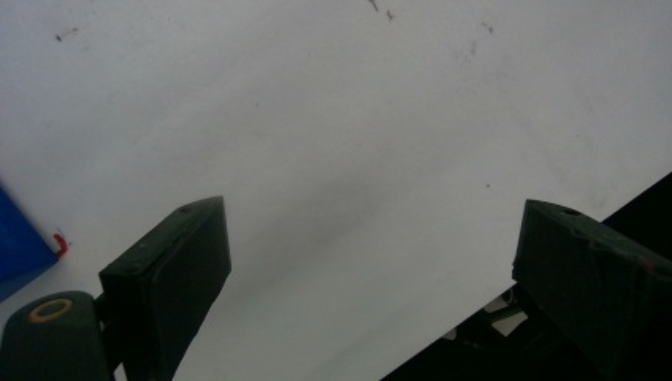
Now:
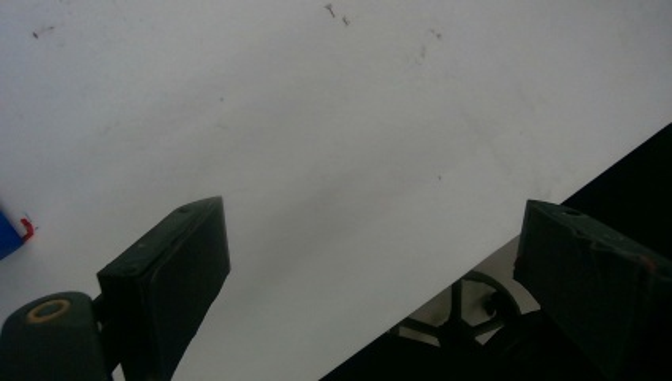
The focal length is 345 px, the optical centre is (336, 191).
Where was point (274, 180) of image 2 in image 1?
[314, 190]
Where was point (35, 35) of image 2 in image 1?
[58, 38]
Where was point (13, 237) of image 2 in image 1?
[47, 253]
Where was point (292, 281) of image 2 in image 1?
[332, 295]
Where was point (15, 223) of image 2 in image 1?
[47, 238]
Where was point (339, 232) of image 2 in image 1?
[381, 244]
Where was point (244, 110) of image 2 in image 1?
[281, 115]
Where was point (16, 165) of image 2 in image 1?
[46, 178]
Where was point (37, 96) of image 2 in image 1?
[63, 104]
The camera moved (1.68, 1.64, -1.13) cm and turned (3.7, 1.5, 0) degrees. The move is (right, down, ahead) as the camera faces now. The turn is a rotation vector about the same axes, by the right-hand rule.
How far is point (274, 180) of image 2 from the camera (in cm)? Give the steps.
Match in image 1: (314, 190)
Lens distortion: small
Corrected for the turn = (314, 190) rotated by (-3.7, -1.5, 0) degrees = (305, 212)
Disparity in y = 212 - 180 = 32 px
Pixels from centre = 212 - 191 = 21 px
Depth = (focal length * move down - pixels from centre * move ahead) / disparity = (345 * 1.64 - 21 * (-1.13)) / 32 = (565.8 - (-23.73)) / 32 = 589.53 / 32 = 18.4 cm
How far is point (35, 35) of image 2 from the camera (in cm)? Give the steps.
Match in image 1: (58, 38)
Lens distortion: small
Corrected for the turn = (58, 38) rotated by (-3.7, -1.5, 0) degrees = (50, 61)
Disparity in y = 61 - 35 = 26 px
Pixels from centre = 61 - 191 = -130 px
Depth = (focal length * move down - pixels from centre * move ahead) / disparity = (345 * 1.64 - (-130) * (-1.13)) / 26 = (565.8 - 146.9) / 26 = 418.9 / 26 = 16.1 cm
